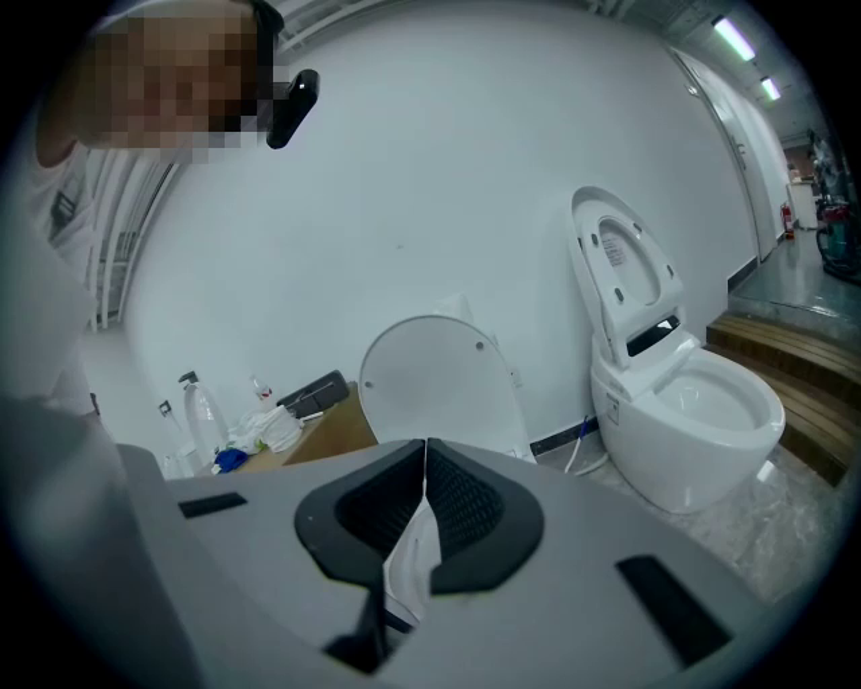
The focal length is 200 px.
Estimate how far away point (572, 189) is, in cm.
57.3
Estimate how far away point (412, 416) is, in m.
0.48
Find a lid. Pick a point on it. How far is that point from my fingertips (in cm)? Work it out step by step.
Where the fingertips would meet: at (418, 435), depth ≈ 10.7 cm
Lid: at (439, 384), depth ≈ 45.6 cm
Forward = object depth - fingertip depth = 45.6 - 10.7 = 34.9 cm
Right of the fingertips ≈ 2.6 cm
Down from the fingertips ≈ 4.8 cm
Distance = sqrt(forward^2 + right^2 + down^2) = sqrt(34.9^2 + 2.6^2 + 4.8^2) = 35.3 cm
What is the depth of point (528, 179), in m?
0.58
